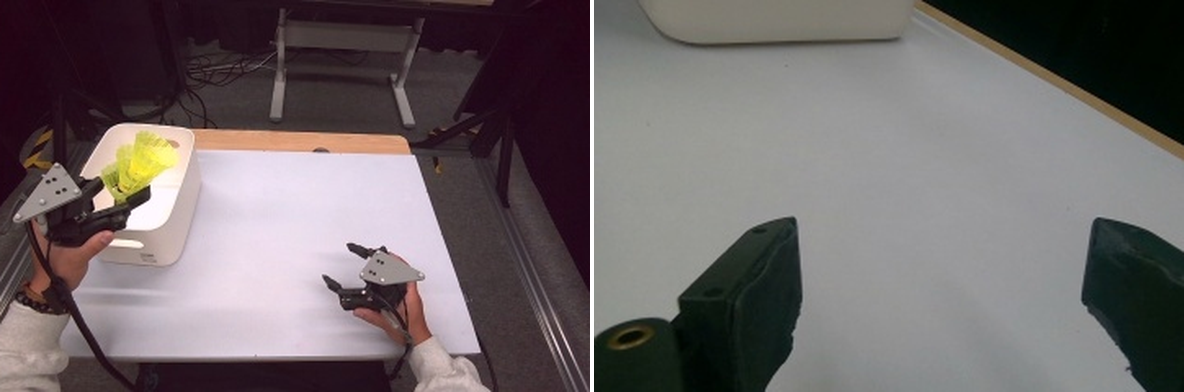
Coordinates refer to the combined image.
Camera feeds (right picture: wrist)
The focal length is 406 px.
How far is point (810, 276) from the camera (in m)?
0.18
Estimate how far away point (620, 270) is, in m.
0.16
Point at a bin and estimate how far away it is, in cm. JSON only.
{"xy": [775, 16], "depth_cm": 33.5}
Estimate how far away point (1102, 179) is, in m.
0.31
